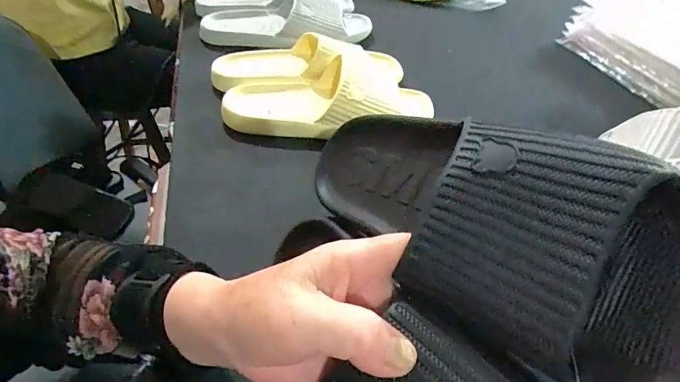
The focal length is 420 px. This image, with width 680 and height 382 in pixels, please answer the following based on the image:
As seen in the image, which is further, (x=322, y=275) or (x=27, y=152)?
(x=27, y=152)

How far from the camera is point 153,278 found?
0.26m

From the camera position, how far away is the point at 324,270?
0.647 feet

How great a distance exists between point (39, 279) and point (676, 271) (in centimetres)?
36.5

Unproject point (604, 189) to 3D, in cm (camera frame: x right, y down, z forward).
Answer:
(11.1, -0.1, 17.9)

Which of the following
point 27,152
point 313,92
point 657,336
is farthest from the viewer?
point 27,152

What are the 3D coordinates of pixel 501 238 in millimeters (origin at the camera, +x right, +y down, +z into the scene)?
(71, 21, 188)

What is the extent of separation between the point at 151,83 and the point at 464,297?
39.49 inches

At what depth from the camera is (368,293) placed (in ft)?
0.66

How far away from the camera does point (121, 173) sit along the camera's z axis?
0.92m

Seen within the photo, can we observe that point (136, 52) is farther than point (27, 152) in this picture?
Yes

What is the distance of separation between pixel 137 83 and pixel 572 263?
1.06 m

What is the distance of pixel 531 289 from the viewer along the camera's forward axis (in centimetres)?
17.8

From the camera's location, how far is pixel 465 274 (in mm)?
188

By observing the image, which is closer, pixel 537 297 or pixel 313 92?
pixel 537 297

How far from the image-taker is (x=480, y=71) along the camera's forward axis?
40.87 inches

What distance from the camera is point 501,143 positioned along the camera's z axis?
0.21 metres

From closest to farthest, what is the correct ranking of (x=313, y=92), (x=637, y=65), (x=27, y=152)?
(x=313, y=92) → (x=637, y=65) → (x=27, y=152)

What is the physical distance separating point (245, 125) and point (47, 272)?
10.63 inches

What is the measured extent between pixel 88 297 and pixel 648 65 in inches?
29.31

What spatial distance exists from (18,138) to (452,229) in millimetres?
915

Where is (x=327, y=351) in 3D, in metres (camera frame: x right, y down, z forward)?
(-0.005, 0.066, 0.176)

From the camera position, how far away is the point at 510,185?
0.20 meters
